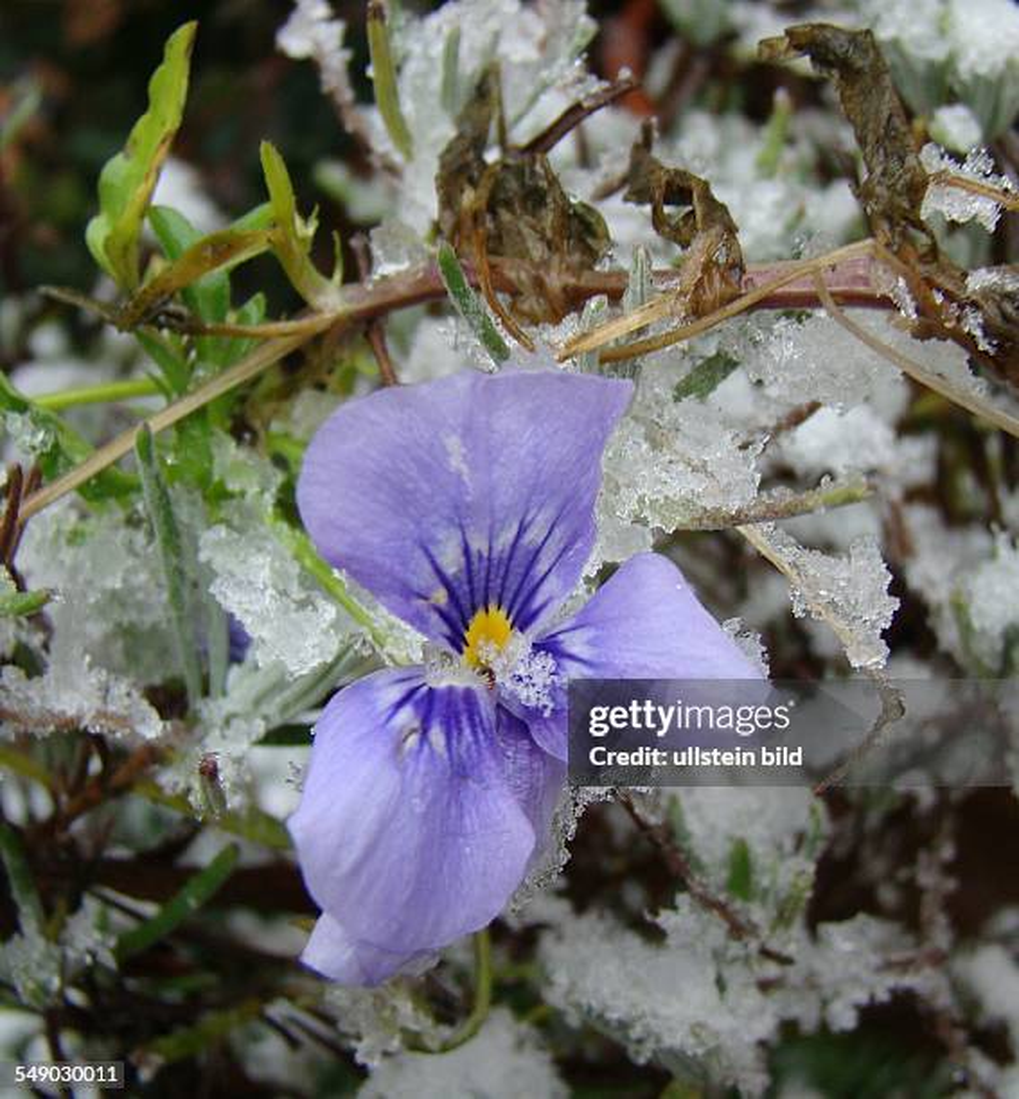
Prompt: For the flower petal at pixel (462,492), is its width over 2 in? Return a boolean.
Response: false

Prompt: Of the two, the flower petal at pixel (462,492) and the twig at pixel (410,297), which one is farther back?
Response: twig

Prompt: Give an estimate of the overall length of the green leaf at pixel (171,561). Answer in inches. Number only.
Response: 1.0

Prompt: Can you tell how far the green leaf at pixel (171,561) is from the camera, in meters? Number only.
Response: 0.192

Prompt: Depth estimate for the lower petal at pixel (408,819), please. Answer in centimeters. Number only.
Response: 16.4

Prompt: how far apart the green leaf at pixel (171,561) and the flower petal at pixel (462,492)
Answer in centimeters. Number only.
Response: 3.4

